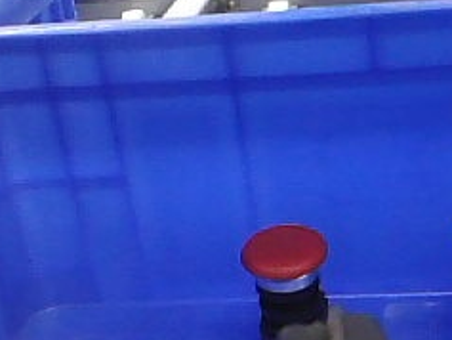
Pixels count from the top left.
Operator: What would you say the width of the red button near (287, 251) is, in cm? Answer in a sentence.
Robot: It measures about 3.7cm.
Operator: Estimate the camera's range to the red button near (287, 251). Report lengths in cm. Tell me briefly.
Robot: Around 41.5cm.
